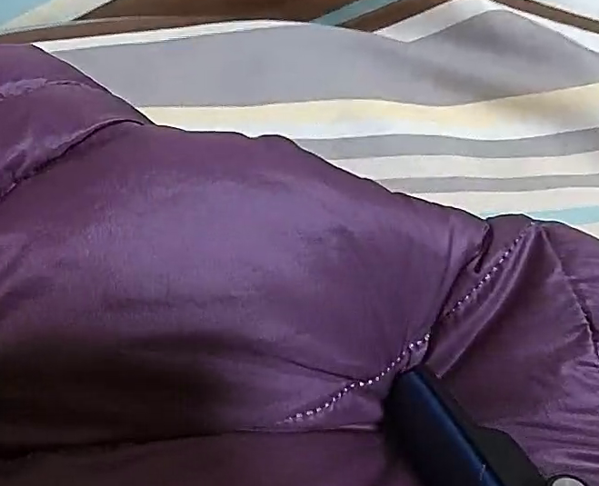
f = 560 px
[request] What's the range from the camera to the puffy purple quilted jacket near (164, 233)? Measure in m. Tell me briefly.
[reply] Close to 0.097 metres.
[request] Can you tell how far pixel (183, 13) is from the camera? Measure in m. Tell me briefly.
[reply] 0.238 metres.
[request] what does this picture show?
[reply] a shiny purple padded garment with a line of light stitching lies on striped fabric, with a dark gripper finger touching it near the bottom.
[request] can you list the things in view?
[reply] purple puffy garment, striped fabric, dark gripper finger
